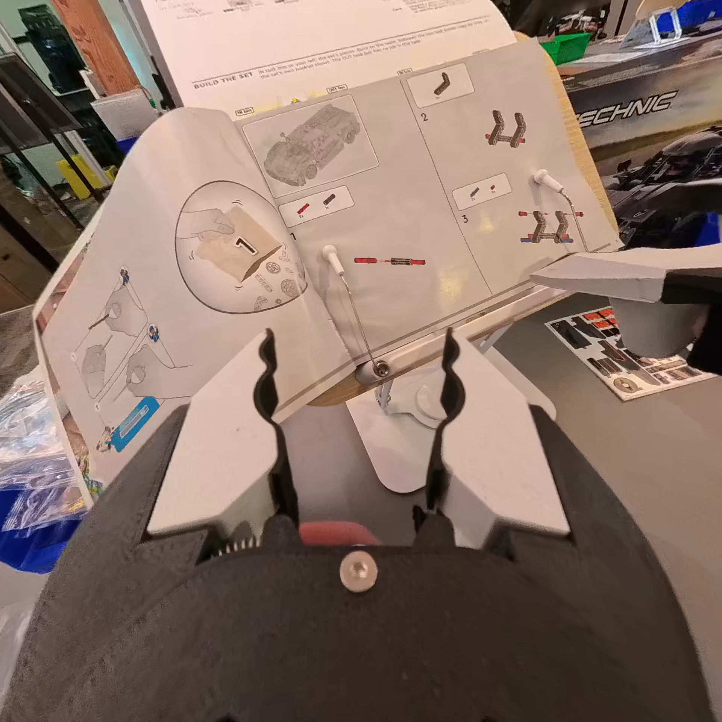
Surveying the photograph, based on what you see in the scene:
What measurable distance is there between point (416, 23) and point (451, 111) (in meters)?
0.089

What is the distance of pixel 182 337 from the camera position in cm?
18.2

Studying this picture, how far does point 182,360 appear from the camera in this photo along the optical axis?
0.603 ft

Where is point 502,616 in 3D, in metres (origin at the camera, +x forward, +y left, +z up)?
(0.044, -0.021, -0.037)

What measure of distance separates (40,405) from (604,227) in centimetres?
53.7

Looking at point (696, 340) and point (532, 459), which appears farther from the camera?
point (696, 340)

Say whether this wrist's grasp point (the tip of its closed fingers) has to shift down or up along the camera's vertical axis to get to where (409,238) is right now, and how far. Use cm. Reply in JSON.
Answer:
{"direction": "up", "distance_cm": 7.8}

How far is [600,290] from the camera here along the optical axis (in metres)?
0.152

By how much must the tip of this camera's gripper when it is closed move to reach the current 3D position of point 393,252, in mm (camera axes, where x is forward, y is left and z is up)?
(76, -24, 67)

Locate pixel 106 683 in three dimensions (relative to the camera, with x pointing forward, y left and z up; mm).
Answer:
(39, 33, -41)

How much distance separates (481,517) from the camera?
0.205 ft

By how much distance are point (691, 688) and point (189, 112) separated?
0.289 m

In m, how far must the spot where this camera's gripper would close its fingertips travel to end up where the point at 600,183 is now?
0.291

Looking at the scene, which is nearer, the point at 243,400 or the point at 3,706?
the point at 3,706

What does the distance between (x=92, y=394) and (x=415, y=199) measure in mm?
287

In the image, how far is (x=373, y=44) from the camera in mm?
244

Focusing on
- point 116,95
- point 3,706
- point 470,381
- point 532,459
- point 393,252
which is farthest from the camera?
point 116,95

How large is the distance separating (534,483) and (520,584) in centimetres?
2.5

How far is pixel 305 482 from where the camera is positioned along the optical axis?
1.151 feet

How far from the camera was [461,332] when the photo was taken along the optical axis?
0.736 ft

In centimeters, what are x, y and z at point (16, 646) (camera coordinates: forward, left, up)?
(28.9, 32.9, -27.3)

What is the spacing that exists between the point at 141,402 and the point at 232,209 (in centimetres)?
14.1

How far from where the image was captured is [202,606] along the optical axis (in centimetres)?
4.5

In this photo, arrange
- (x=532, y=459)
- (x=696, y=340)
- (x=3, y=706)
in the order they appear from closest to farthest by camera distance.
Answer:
(x=3, y=706) < (x=532, y=459) < (x=696, y=340)

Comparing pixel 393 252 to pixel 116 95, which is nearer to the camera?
pixel 393 252

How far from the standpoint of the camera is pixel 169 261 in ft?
0.592

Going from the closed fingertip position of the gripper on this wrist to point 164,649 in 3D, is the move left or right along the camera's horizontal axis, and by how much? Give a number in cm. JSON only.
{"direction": "left", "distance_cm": 2.7}
